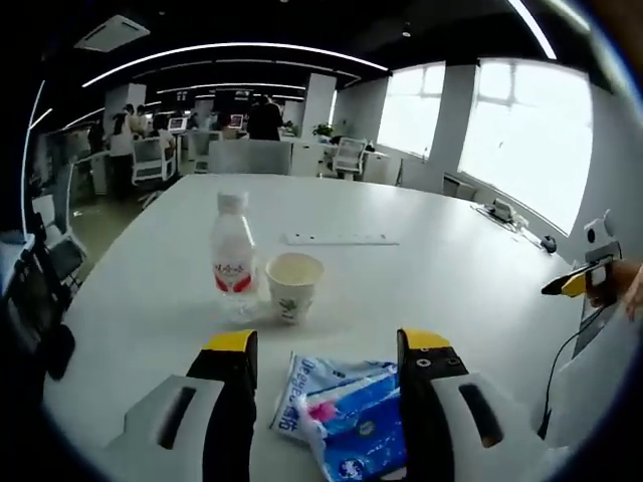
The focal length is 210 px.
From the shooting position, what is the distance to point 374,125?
4.302 m

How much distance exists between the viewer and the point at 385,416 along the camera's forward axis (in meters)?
0.133

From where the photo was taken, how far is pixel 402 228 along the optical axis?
0.630m

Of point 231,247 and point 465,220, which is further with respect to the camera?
point 465,220

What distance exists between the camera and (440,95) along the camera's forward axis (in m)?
2.470

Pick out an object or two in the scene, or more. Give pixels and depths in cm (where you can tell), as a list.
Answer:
- blue-and-white tissue pack (347,414): 13.1 cm
- cream paper cup (293,285): 22.7 cm
- clear water bottle (232,256)

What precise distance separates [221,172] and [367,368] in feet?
3.349

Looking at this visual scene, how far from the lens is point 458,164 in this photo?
92.85 inches

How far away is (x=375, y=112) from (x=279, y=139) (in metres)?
2.946

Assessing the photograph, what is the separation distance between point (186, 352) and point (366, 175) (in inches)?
137.00

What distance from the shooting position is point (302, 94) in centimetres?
502.2

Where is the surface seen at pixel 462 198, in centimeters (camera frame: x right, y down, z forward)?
(153.6, -45.8, 203.7)

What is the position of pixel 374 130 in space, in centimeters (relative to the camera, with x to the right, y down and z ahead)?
(106.4, -248.0, 433.0)

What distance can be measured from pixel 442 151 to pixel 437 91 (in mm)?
1115

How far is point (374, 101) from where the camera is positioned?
421.5 cm

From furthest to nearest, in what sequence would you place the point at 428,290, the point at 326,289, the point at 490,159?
the point at 490,159
the point at 428,290
the point at 326,289

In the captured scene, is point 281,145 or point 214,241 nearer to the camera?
point 214,241

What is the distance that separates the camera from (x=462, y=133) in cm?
219.7
